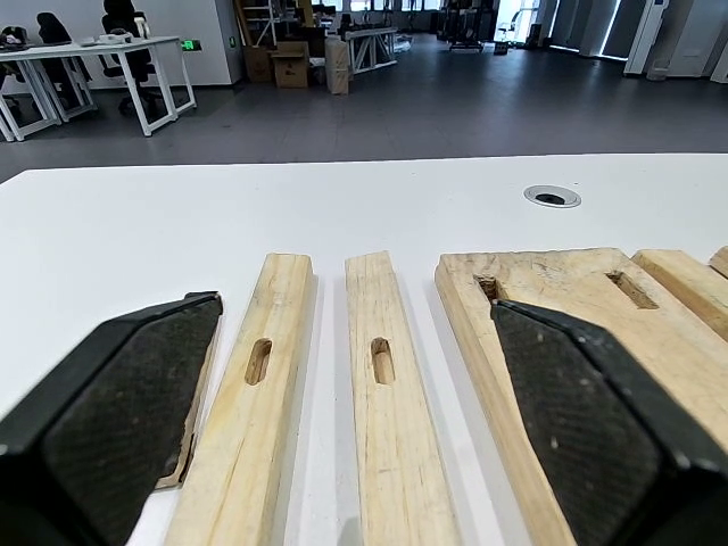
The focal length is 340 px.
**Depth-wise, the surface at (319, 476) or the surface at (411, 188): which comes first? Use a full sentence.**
In the depth comparison of the surface at (319, 476) and the surface at (411, 188), the closer one is the surface at (319, 476).

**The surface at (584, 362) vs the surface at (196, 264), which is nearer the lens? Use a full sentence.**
In the comparison between the surface at (584, 362) and the surface at (196, 264), the closer to the camera is the surface at (584, 362).

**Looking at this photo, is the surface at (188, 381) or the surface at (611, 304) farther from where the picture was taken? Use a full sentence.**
As for the surface at (188, 381) and the surface at (611, 304), the farther away is the surface at (611, 304).

